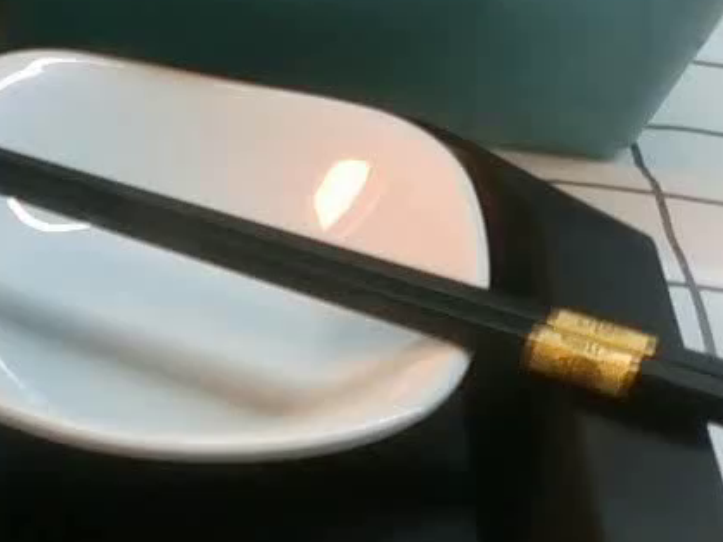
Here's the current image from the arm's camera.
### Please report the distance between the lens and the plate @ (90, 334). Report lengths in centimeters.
32.9

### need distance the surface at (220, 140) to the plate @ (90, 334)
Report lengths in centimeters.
5.5

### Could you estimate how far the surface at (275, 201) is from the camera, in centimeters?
34.7

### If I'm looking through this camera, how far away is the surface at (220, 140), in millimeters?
353

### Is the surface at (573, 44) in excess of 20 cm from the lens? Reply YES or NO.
YES

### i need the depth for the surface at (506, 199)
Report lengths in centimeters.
36.6

